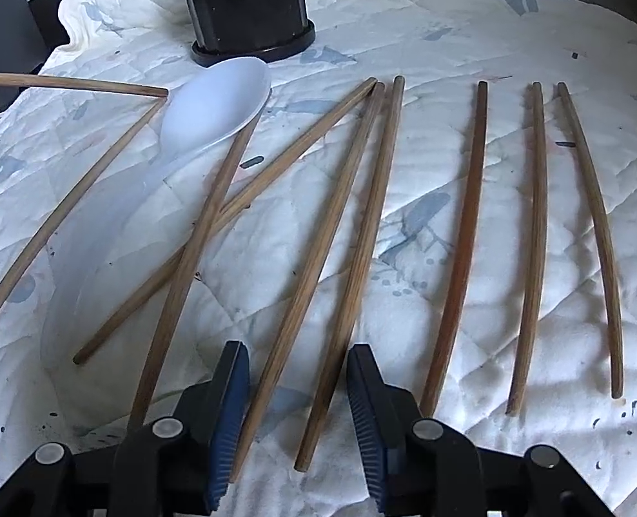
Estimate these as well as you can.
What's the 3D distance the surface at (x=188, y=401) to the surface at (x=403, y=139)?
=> about 17.2 cm
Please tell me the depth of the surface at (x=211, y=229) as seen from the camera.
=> about 17.4 cm
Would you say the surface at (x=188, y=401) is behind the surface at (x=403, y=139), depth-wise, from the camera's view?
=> nope
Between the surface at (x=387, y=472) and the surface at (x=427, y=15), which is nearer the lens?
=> the surface at (x=387, y=472)
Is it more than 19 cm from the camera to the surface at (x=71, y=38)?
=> yep
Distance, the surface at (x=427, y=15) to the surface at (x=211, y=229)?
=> about 34.2 cm
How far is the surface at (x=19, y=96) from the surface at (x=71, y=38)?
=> about 10.9 cm
